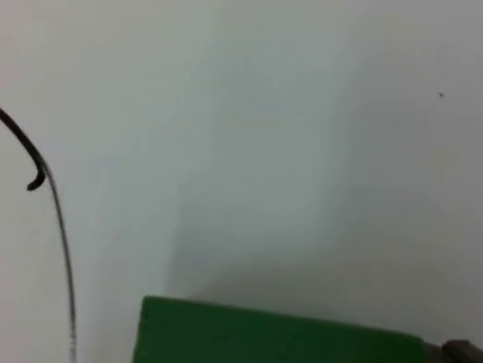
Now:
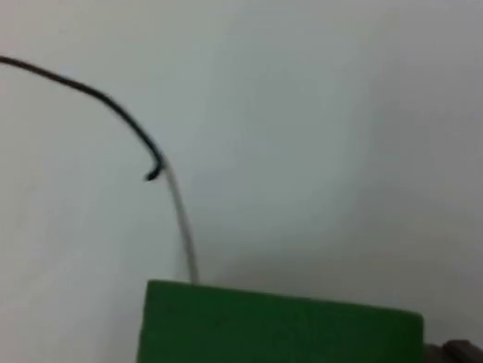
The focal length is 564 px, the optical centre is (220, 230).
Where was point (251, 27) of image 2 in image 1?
[137, 34]
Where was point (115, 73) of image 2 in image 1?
[0, 80]
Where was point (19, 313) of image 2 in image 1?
out of view
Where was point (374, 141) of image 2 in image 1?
[257, 150]
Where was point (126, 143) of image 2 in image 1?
[10, 152]
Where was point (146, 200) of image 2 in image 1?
[29, 210]
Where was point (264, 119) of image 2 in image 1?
[149, 127]
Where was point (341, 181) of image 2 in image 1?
[224, 190]
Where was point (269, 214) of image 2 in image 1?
[154, 223]
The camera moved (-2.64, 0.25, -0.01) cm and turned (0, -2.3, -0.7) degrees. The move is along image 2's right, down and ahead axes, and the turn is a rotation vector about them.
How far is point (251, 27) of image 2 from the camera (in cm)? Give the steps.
Same point in image 1: (137, 34)
Lens distortion: small
Corrected for the turn = (137, 34) rotated by (0, 2.3, 0.7) degrees = (162, 34)
Disparity in x = 162 − 251 = -89 px
Pixels from centre = 162 − 220 = -58 px
Depth = (focal length × move right − pixels from centre × move ahead) ÷ disparity = (564 × (-2.64) − (-58) × (-0.01)) ÷ (-89) = (-1488.96 − 0.58) ÷ (-89) = -1489.54 ÷ (-89) = 16.7 cm
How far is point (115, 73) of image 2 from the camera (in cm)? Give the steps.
Same point in image 1: (0, 80)
Lens distortion: small
Corrected for the turn = (0, 80) rotated by (0, 2.3, 0.7) degrees = (28, 80)
Disparity in x = 28 − 115 = -87 px
Pixels from centre = 28 − 220 = -192 px
Depth = (focal length × move right − pixels from centre × move ahead) ÷ disparity = (564 × (-2.64) − (-192) × (-0.01)) ÷ (-87) = (-1488.96 − 1.92) ÷ (-87) = -1490.88 ÷ (-87) = 17.1 cm
